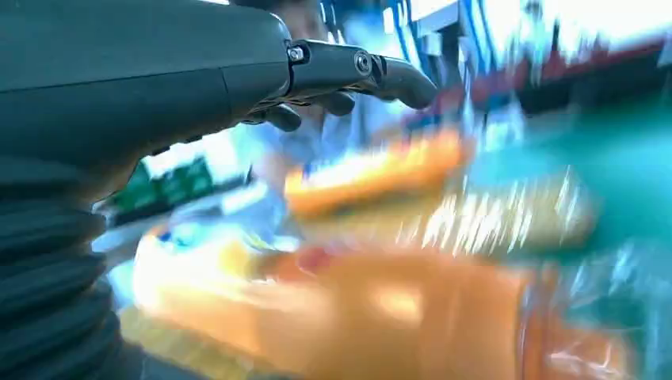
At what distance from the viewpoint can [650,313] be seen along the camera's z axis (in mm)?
152
